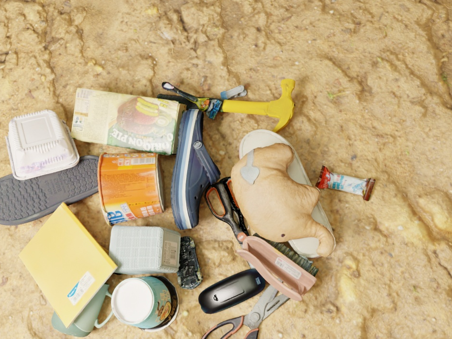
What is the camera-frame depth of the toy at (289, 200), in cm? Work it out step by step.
Edges: (268, 146), (322, 256)
Real span across the view ≈ 22.0 cm
Span in the image = √((322 − 268)² + (256 − 146)²) = 123 px
Focal length ≈ 440 px
Distance = focal length × real span ÷ span in the image = 440 × 22.0 ÷ 123 = 78.7 cm
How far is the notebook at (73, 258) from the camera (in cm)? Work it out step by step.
Edges: (37, 231), (93, 297)
Real span across the view ≈ 16.6 cm
Span in the image = √((93 − 37)² + (297 − 231)²) = 87 px
Distance = focal length × real span ÷ span in the image = 440 × 16.6 ÷ 87 = 84.0 cm
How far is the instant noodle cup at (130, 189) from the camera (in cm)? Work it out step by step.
Edges: (130, 153), (130, 220)
Real span across the view ≈ 13.4 cm
Span in the image = 220 − 153 = 67 px
Distance = focal length × real span ÷ span in the image = 440 × 13.4 ÷ 67 = 88.0 cm
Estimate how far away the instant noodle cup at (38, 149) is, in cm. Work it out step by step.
Edges: (9, 157), (74, 141)
Real span across the view ≈ 14.5 cm
Span in the image = √((74 − 9)² + (157 − 141)²) = 67 px
Distance = focal length × real span ÷ span in the image = 440 × 14.5 ÷ 67 = 95.2 cm
